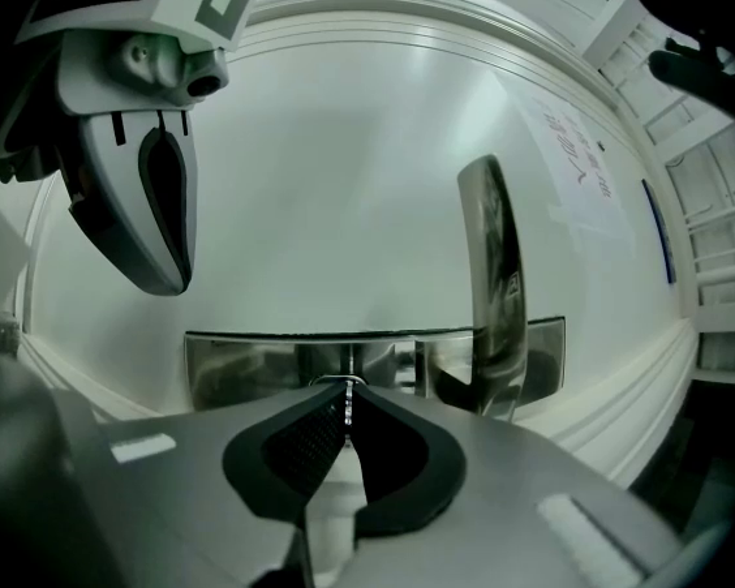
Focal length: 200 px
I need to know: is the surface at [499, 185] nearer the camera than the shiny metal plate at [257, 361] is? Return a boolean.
true

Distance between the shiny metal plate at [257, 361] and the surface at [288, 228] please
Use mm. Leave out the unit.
102

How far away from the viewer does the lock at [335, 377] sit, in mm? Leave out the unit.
123

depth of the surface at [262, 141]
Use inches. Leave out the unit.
5.7

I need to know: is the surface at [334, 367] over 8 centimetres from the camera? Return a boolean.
true

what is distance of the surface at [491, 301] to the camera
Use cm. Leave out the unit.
7.8

